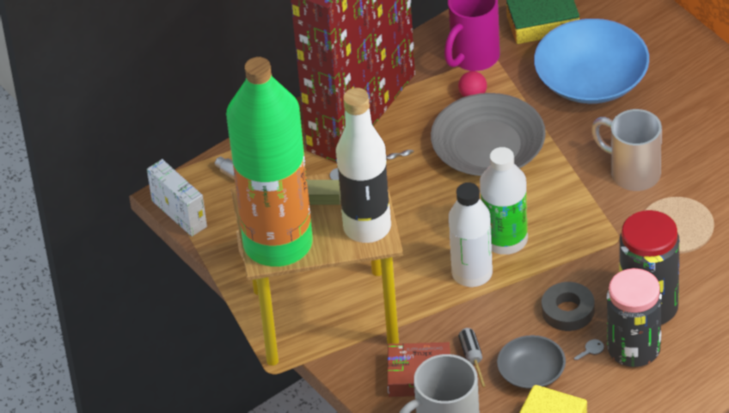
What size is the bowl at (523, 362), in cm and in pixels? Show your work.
True size: about 8.6 cm
Endpoints: (498, 362), (565, 362)
Size in the image = 565 - 498 = 67 px
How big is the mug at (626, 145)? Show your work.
True size: about 10.4 cm
Endpoints: (626, 111), (626, 188)
Size in the image = 188 - 111 = 77 px
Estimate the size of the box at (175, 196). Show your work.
True size: about 10.6 cm
Endpoints: (147, 170), (205, 223)
Size in the image = sqrt((205 - 147)^2 + (223 - 170)^2) = 79 px
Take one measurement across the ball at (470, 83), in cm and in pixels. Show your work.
True size: about 3.8 cm
Endpoints: (458, 86), (485, 80)
Size in the image = sqrt((485 - 458)^2 + (86 - 80)^2) = 28 px
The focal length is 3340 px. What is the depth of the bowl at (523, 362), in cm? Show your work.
Distance = focal length * true size / size in the image = 3340 * 8.6 / 67 = 428.7 cm
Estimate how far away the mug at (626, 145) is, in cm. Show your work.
Distance = focal length * true size / size in the image = 3340 * 10.4 / 77 = 451.1 cm
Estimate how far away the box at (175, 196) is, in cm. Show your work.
Distance = focal length * true size / size in the image = 3340 * 10.6 / 79 = 448.2 cm
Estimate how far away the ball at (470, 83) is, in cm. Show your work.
Distance = focal length * true size / size in the image = 3340 * 3.8 / 28 = 453.3 cm
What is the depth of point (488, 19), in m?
4.58
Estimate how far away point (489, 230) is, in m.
4.33
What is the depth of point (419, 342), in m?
4.32
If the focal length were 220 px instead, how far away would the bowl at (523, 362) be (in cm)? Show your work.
Distance = focal length * true size / size in the image = 220 * 8.6 / 67 = 28.2 cm
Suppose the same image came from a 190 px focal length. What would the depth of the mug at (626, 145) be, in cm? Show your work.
Distance = focal length * true size / size in the image = 190 * 10.4 / 77 = 25.7 cm
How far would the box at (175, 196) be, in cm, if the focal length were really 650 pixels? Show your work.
Distance = focal length * true size / size in the image = 650 * 10.6 / 79 = 87.2 cm
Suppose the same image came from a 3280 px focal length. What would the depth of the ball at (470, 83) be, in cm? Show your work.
Distance = focal length * true size / size in the image = 3280 * 3.8 / 28 = 445.1 cm
